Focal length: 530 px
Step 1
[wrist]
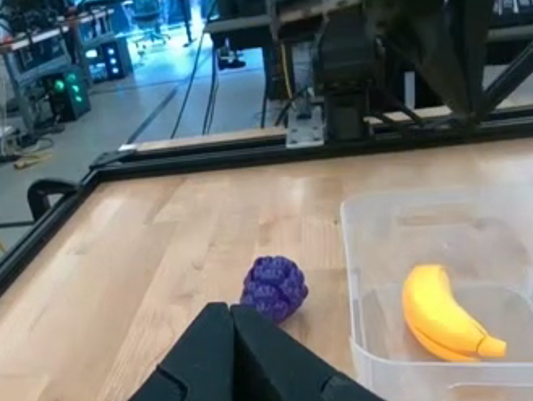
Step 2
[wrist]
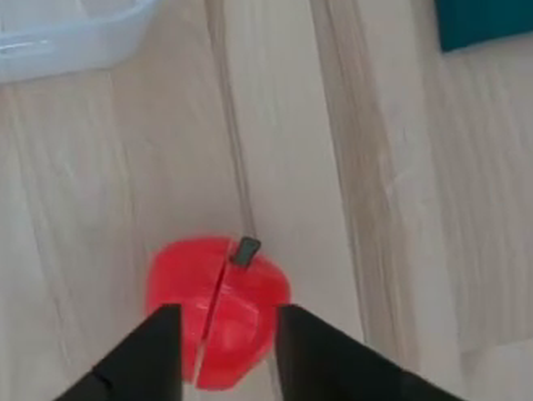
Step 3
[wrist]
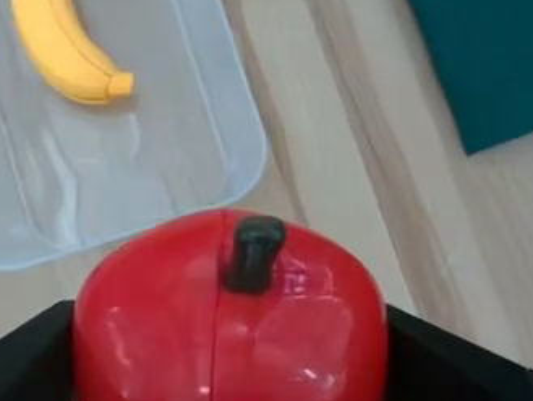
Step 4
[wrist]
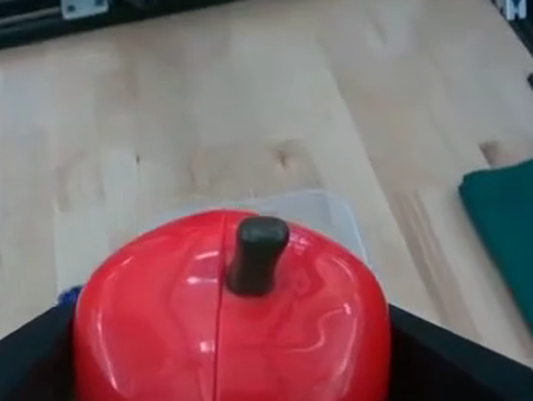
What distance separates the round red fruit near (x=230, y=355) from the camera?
7.6 centimetres.
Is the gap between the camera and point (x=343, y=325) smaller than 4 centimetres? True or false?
False.
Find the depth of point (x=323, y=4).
56.8 centimetres.
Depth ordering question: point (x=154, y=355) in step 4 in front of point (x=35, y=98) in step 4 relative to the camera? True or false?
True.
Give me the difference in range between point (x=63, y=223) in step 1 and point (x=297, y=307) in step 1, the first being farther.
22.2 centimetres.
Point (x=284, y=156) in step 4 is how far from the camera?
46.3 centimetres.
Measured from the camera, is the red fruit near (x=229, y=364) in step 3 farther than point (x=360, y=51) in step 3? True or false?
False.
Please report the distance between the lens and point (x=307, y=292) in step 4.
8.4 centimetres.
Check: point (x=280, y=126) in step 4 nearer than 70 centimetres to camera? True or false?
True.
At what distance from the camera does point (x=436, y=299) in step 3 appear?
30.1 centimetres.
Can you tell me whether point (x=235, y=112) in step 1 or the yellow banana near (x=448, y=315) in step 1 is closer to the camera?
The yellow banana near (x=448, y=315) in step 1.
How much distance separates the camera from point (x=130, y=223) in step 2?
22.3 centimetres.
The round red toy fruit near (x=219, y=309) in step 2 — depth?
18.0 centimetres.
